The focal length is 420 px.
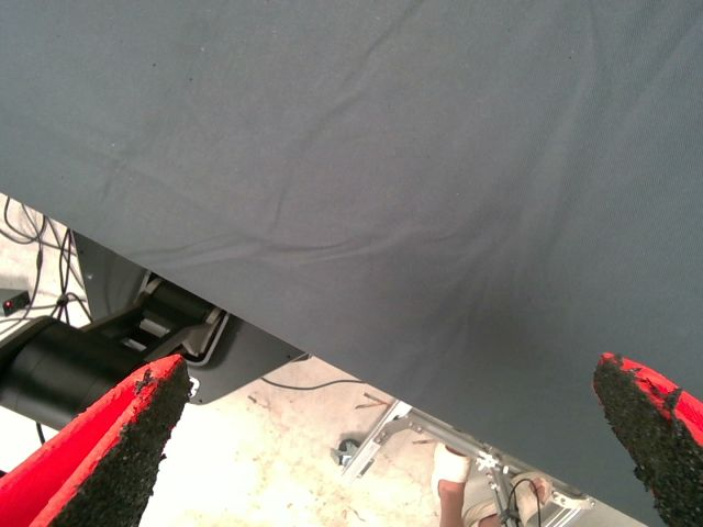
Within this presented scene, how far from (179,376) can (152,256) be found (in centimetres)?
26.8

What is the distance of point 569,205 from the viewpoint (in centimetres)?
29.4

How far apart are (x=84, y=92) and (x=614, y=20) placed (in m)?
0.350

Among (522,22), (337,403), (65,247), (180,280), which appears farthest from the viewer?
(337,403)

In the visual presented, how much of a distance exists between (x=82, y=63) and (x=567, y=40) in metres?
0.318

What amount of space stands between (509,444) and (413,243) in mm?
202

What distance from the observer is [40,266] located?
123.7 centimetres

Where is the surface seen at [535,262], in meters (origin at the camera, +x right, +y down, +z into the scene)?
(0.131, 0.004, 0.310)

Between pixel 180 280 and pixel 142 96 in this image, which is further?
pixel 180 280

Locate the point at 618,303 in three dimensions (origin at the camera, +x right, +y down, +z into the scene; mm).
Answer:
(196, 35, 315)

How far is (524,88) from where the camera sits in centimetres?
27.2

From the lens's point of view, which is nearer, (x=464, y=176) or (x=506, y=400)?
(x=464, y=176)

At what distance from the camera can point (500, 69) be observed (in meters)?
0.269

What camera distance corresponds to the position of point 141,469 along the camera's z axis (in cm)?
7.7

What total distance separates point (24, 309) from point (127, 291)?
1.872ft

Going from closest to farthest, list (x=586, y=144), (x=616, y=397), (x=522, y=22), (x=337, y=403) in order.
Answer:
(x=616, y=397) → (x=522, y=22) → (x=586, y=144) → (x=337, y=403)

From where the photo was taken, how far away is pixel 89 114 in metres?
0.294

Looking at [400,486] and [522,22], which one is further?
[400,486]

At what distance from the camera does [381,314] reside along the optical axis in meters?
0.333

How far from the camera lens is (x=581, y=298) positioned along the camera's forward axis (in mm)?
316

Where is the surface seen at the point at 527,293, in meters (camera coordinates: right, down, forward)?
(0.128, 0.027, 0.318)

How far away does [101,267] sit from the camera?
37.49 inches

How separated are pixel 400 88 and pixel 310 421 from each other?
1.308 m
